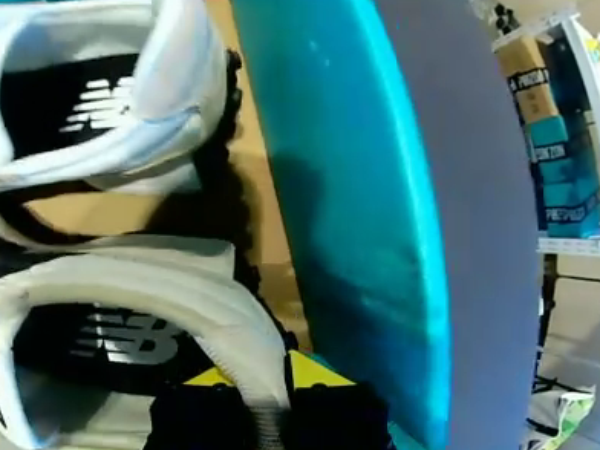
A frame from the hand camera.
Report the depth value at the point at (270, 83). (Unit: cm)
=> 17.5
Report the depth value at the point at (463, 230). (Unit: cm)
=> 27.6
Report the depth value at the point at (236, 169). (Unit: cm)
=> 20.9
Report the depth value at the point at (342, 248). (Unit: cm)
=> 14.5
Report the depth value at the point at (339, 103). (Unit: cm)
=> 11.4
